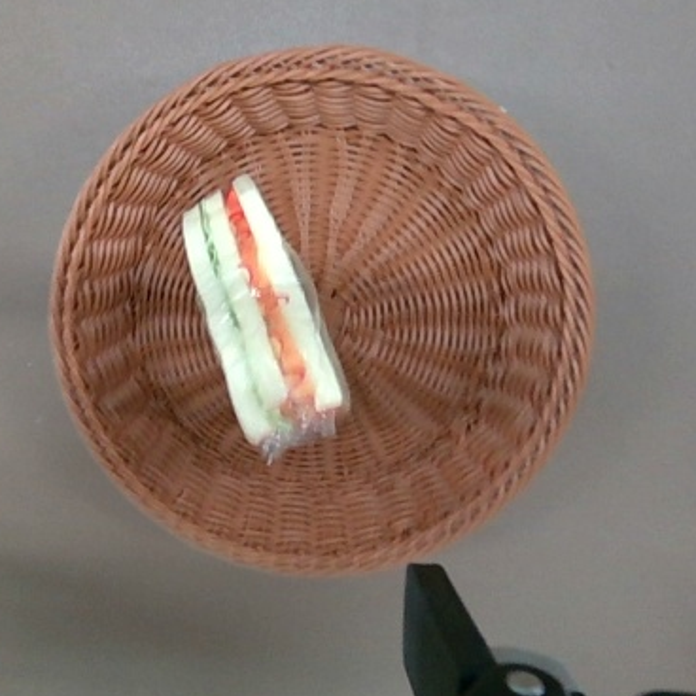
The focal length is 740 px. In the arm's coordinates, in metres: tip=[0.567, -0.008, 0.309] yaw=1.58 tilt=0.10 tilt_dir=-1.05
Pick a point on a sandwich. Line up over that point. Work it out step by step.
Sandwich: at (261, 326)
Going straight down, the gripper lands at: (254, 368)
Gap right in the picture ≈ 0.003 m
Gap up in the picture ≈ 0.017 m
Picture right, in the arm's axes = (cos(yaw), sin(yaw)) = (cos(1.58), sin(1.58)) = (-0.009, 1.000)
Picture up, in the arm's axes = (-sin(yaw), cos(yaw)) = (-1.000, -0.009)
Move = gap right × picture right + gap up × picture up = 0.003 × (-0.009, 1.000) + 0.017 × (-1.000, -0.009) = (-0.017, 0.003) m
New position = tip + move = (0.567, -0.008) + (-0.017, 0.003) = (0.550, -0.005) m
Length of the move = √((-0.017)² + 0.003²) = 0.017 m
Lined up already (within 0.02 m)? 0.017 < 0.02, so yes
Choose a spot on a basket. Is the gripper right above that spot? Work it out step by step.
Basket: at (452, 216)
Going straight down, the gripper lands at: (254, 368)
Gap right in the picture ≈ 0.107 m
Gap up in the picture ≈ 0.064 m
Picture right, in the arm's axes = (cos(yaw), sin(yaw)) = (cos(1.58), sin(1.58)) = (-0.009, 1.000)
Picture up, in the arm's axes = (-sin(yaw), cos(yaw)) = (-1.000, -0.009)
Move = gap right × picture right + gap up × picture up = 0.107 × (-0.009, 1.000) + 0.064 × (-1.000, -0.009) = (-0.065, 0.106) m
New position = tip + move = (0.567, -0.008) + (-0.065, 0.106) = (0.502, 0.098) m
Length of the move = √((-0.065)² + 0.106²) = 0.124 m
Lined up (within 0.02 m)? 0.124 ≥ 0.02, so no
